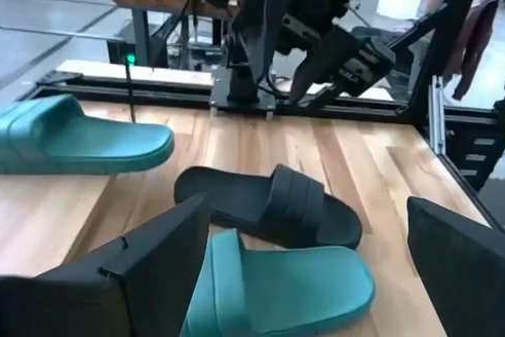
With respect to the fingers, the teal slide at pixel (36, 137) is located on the left.
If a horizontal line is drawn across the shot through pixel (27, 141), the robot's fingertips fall below it.
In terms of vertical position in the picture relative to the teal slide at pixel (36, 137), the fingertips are further down.
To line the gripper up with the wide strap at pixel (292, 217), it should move 0.0 inches to the left and 5.5 inches down.
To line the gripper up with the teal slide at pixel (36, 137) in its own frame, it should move 11.0 inches to the left and 1.9 inches down.
